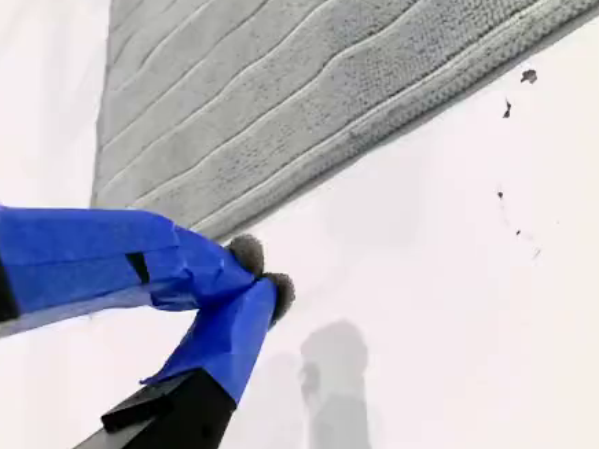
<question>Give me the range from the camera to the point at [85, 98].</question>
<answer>Maybe 0.370 metres.</answer>
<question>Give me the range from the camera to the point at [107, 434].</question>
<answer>Maybe 0.093 metres.</answer>
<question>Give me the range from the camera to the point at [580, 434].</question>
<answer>Maybe 0.116 metres.</answer>
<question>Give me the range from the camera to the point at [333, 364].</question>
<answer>Maybe 0.165 metres.</answer>
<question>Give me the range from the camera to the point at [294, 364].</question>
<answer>Maybe 0.174 metres.</answer>
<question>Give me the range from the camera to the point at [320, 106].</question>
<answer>Maybe 0.200 metres.</answer>
